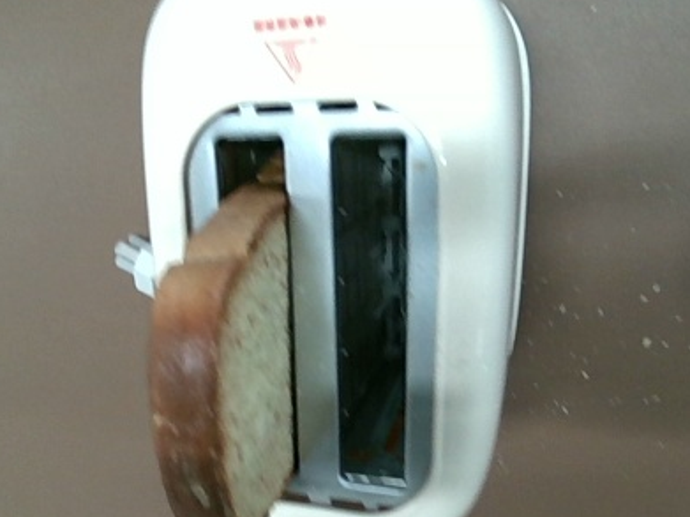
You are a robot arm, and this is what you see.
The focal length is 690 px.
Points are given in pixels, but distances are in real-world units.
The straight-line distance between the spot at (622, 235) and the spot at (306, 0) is 22 cm.
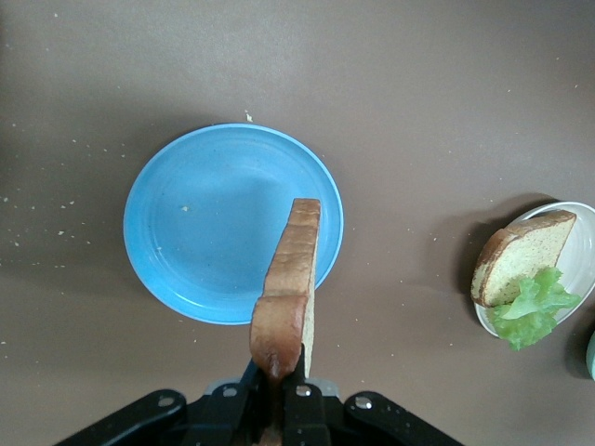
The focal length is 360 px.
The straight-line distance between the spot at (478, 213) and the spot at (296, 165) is 23 cm.
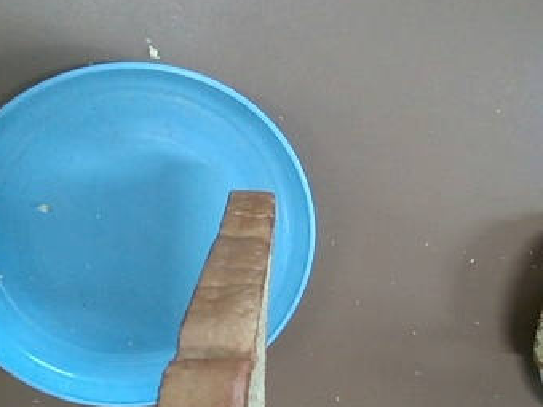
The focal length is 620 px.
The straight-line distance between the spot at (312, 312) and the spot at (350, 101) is 14 cm.
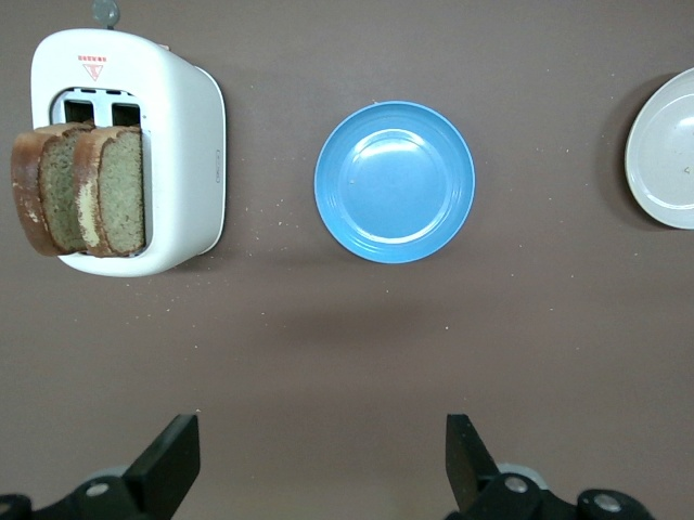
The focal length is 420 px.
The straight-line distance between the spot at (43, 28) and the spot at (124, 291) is 33 cm.
